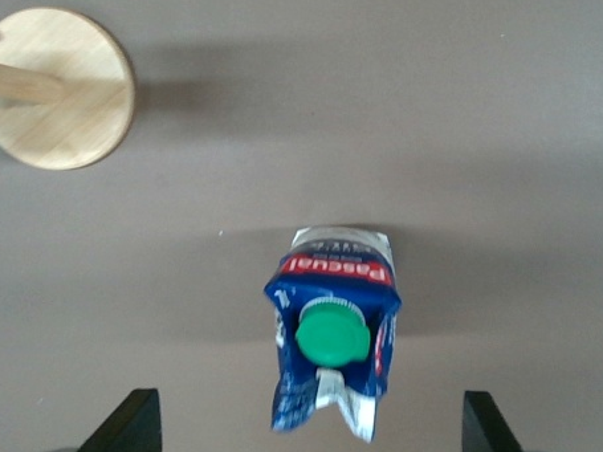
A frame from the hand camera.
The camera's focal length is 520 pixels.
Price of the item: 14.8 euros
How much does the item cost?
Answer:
The item costs 14.8 euros.
From this vantage point, how far off is the spot at (594, 195)?
Answer:
40.5 cm.
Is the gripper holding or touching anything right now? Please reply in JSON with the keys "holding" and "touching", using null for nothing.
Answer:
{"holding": null, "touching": null}
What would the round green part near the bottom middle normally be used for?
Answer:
Opening and closing the package
Give me the depth of the milk at (333, 328).
Answer:
24.1 cm.
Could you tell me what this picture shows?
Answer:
A blue, red and white package with a green cap and a round wooden object with a wooden rod sit on a plain grey surface, with two dark gripper fingers at the bottom edge.
Does the spot at (432, 166) fall at a range of less than 76 cm from the camera? Reply YES or NO.
Answer:
YES.
How far back from the lens is the spot at (93, 114)?
Answer:
41.8 cm.
